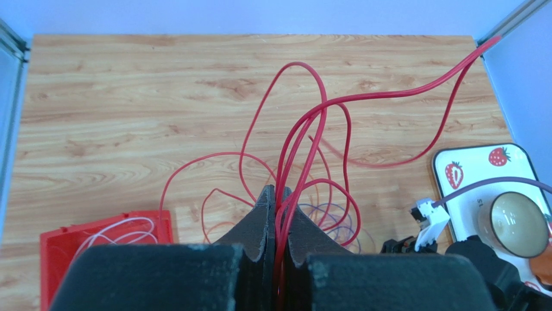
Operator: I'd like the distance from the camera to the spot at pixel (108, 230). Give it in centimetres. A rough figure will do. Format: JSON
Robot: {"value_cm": 50}
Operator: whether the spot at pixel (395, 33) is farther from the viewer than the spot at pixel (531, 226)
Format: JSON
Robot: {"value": true}
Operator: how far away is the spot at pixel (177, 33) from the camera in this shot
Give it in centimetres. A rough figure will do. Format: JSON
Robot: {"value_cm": 65}
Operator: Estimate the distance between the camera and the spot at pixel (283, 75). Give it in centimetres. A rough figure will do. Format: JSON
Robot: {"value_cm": 66}
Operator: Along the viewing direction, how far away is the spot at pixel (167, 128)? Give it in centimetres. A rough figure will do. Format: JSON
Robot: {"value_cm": 58}
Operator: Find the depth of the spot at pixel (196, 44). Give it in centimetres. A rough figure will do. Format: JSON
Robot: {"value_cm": 65}
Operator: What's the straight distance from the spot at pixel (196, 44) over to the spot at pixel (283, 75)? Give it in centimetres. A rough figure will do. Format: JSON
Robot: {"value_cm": 22}
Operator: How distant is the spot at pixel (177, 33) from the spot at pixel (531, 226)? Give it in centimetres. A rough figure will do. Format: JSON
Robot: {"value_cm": 88}
